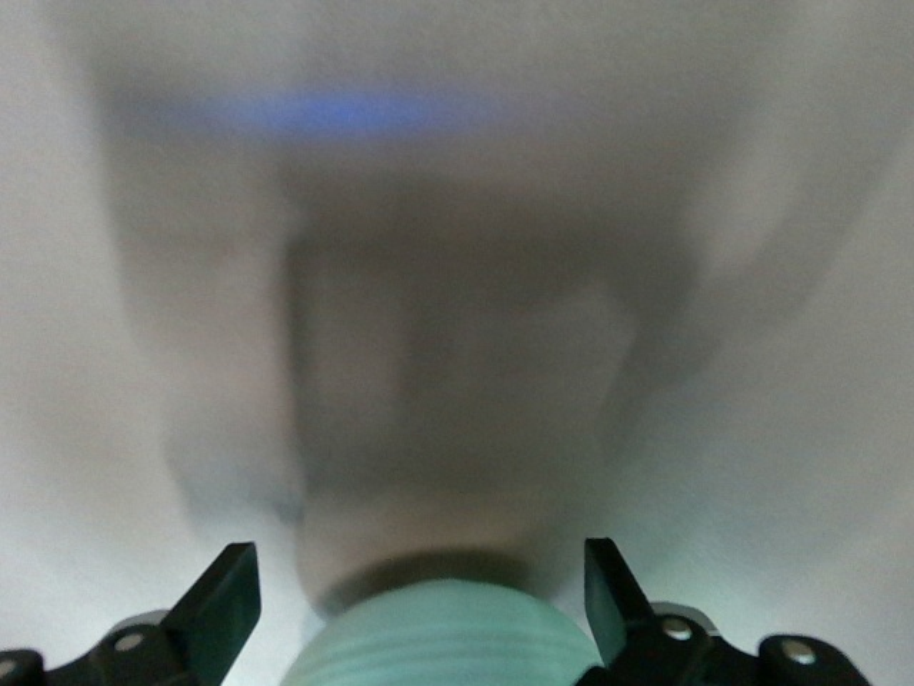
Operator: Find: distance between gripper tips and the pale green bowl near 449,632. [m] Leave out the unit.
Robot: 0.025
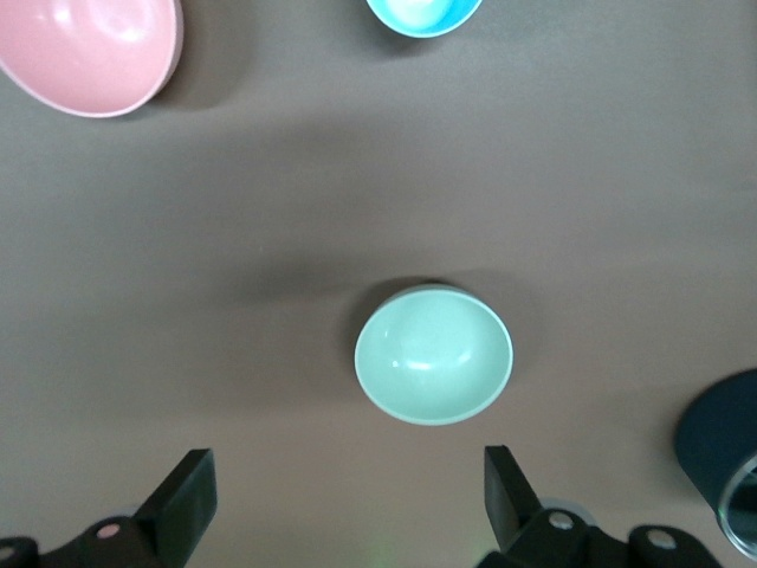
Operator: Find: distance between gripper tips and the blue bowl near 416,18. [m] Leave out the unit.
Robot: 0.298
